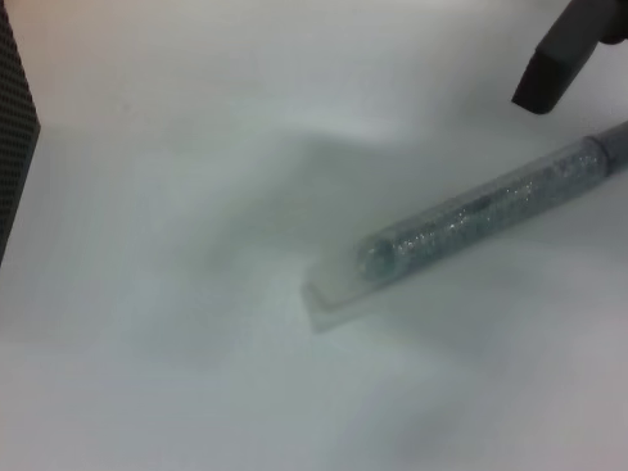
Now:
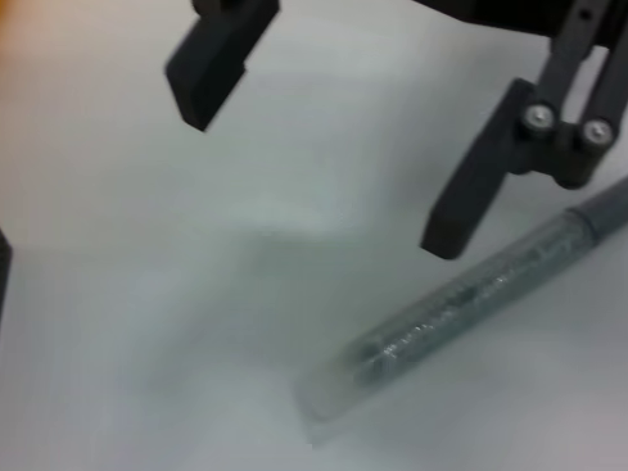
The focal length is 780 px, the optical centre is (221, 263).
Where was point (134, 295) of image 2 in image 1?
[155, 179]
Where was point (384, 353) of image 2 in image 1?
[397, 249]
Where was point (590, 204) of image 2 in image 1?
[607, 135]
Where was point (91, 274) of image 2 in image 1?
[116, 155]
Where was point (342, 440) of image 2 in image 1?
[348, 329]
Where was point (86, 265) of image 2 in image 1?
[111, 147]
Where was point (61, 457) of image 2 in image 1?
[71, 319]
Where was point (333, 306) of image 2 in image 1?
[349, 207]
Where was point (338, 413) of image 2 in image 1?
[346, 305]
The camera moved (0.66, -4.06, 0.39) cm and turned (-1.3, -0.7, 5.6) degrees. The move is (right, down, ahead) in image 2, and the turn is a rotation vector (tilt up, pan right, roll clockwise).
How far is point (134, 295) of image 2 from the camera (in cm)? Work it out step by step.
Match in image 1: (155, 179)
Lens distortion: small
With the camera's turn undone = (155, 179) rotated by (1.3, 0.7, -5.6) degrees = (156, 168)
Disparity in y = 168 - 295 = -127 px
Pixels from centre = 168 - 263 = -95 px
Depth = (focal length · move down - pixels from centre · move ahead) / disparity = (780 · (-4.06) - (-95) · 0.39) / (-127) = (-3166.8 - (-37.05)) / (-127) = -3129.75 / (-127) = 24.6 cm
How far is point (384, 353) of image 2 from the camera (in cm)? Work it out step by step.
Match in image 1: (397, 249)
Lens distortion: small
With the camera's turn undone = (397, 249) rotated by (1.3, 0.7, -5.6) degrees = (404, 214)
Disparity in y = 214 - 353 = -139 px
Pixels from centre = 214 - 263 = -49 px
Depth = (focal length · move down - pixels from centre · move ahead) / disparity = (780 · (-4.06) - (-49) · 0.39) / (-139) = (-3166.8 - (-19.11)) / (-139) = -3147.69 / (-139) = 22.6 cm
